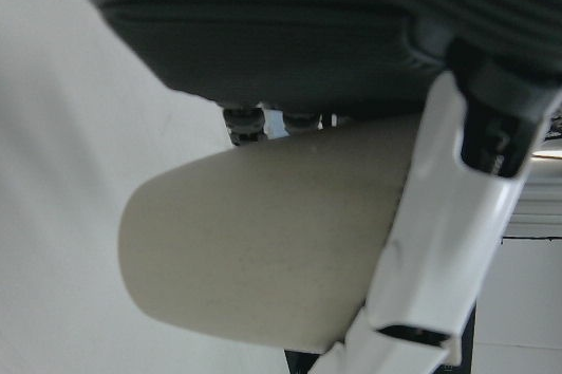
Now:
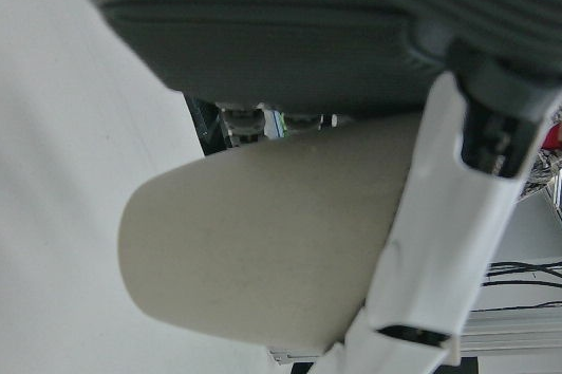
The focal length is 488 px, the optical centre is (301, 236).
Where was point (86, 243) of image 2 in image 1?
out of view
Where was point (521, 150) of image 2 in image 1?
on the gripper
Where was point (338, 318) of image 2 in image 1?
moved
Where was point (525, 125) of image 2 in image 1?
on the gripper
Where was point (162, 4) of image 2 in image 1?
on the gripper
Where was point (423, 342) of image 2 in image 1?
on the gripper
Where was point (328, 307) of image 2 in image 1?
moved
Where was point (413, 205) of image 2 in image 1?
moved
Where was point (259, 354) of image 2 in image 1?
hidden
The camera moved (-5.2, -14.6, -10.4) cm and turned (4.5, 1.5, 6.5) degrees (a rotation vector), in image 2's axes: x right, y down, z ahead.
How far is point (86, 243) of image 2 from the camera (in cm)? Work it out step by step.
Match in image 1: out of view, so can't triangulate
Depth by eye: about 37.0 cm
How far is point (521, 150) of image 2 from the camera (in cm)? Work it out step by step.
Match in image 1: it moves with the camera, so can't triangulate
Depth by eye: about 7.2 cm
